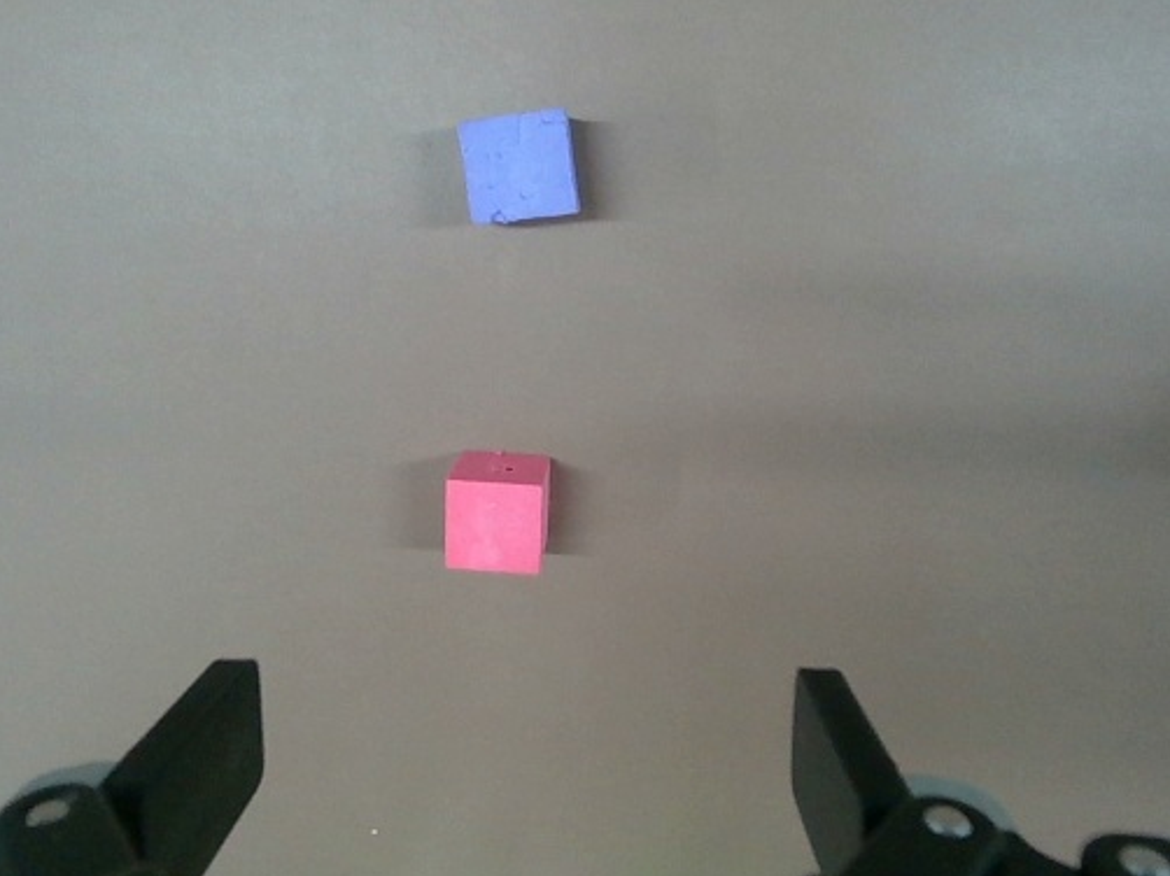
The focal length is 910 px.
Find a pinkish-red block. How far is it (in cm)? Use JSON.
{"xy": [497, 511], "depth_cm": 55.7}
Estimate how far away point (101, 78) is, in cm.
56.5
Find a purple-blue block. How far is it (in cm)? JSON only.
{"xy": [525, 166], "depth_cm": 51.3}
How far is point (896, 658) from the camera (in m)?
0.630
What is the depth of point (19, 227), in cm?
58.7
